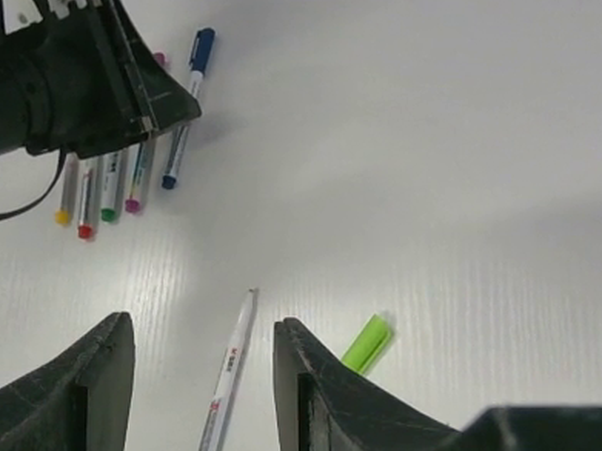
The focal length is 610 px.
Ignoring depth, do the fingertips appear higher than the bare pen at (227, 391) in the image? yep
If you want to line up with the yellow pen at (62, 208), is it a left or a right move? left
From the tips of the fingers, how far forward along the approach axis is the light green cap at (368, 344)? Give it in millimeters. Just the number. 100
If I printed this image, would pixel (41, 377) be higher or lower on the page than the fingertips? lower
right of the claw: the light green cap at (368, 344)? yep
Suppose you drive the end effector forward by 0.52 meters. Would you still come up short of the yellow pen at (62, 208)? nope
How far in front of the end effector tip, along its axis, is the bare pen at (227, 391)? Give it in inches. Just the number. 3.6
